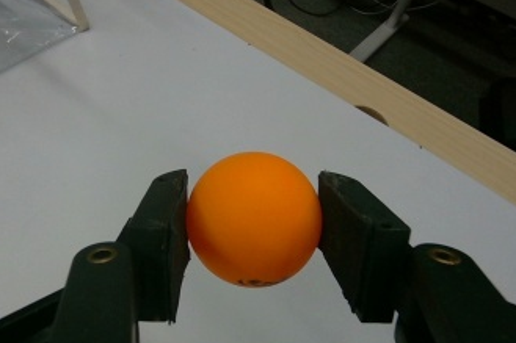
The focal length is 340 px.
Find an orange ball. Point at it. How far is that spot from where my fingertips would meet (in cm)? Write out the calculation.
Where the fingertips would meet: pixel (252, 197), depth ≈ 11.2 cm
Orange ball: pixel (254, 220), depth ≈ 8.2 cm
Forward = object depth - fingertip depth = 8.2 - 11.2 = -3.0 cm
Right of the fingertips ≈ -0.2 cm
Down from the fingertips ≈ 0.4 cm
Total distance = √(forward² + right² + down²) = √((-3.0)² + (-0.2)² + 0.4²) = 3.0 cm
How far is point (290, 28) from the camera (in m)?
0.418
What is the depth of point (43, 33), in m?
0.338
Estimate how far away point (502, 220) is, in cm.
28.3
